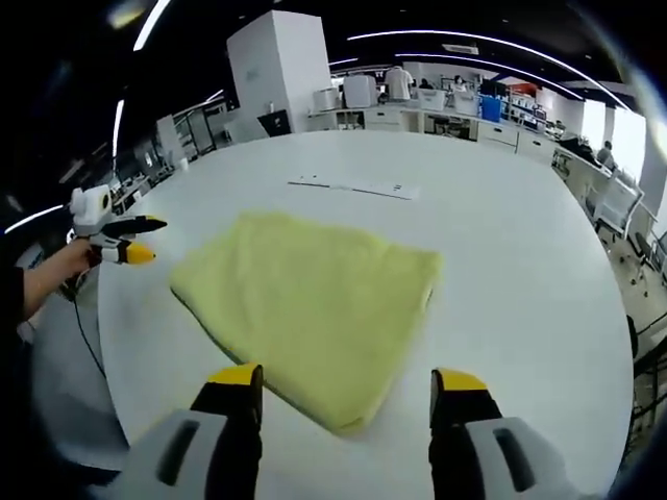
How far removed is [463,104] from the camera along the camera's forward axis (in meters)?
1.416

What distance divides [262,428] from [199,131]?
22.891 feet

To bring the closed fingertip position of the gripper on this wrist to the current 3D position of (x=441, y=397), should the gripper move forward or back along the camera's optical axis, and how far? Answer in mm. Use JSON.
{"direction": "back", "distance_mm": 55}

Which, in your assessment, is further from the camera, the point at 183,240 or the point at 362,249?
the point at 183,240

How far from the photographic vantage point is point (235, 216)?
40.6cm

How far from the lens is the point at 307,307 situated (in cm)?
21.7

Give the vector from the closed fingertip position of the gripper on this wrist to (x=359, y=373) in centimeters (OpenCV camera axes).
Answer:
(0.1, 2.9, 3.3)

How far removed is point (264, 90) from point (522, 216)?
3.073 metres

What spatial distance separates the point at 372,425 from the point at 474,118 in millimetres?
2236

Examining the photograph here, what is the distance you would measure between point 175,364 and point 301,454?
17.7 centimetres

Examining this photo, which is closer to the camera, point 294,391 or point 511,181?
point 294,391

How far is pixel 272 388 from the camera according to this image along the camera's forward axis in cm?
16.4

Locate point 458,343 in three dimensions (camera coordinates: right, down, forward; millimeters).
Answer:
(104, 69, 172)

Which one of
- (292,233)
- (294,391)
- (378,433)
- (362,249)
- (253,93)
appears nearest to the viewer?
(378,433)

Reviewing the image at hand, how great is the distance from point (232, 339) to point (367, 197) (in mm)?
309

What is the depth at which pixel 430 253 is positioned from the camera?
251 millimetres

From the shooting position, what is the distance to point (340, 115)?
263.5 centimetres

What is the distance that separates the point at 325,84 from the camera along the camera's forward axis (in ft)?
7.648

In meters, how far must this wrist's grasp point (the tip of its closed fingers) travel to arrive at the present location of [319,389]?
0.057

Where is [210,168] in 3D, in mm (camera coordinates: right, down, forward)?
(-677, -504, 882)

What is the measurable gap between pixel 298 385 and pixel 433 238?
240 millimetres

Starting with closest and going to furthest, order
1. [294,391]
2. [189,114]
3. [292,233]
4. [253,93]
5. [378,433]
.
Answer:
[378,433] → [294,391] → [292,233] → [253,93] → [189,114]

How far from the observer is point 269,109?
2173 millimetres

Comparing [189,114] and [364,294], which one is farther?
[189,114]

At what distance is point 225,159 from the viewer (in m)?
0.927

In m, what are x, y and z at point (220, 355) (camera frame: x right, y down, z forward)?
(-0.128, 0.092, 0.189)

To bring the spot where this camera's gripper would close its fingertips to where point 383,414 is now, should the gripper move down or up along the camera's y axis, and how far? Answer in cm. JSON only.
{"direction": "down", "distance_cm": 5.7}
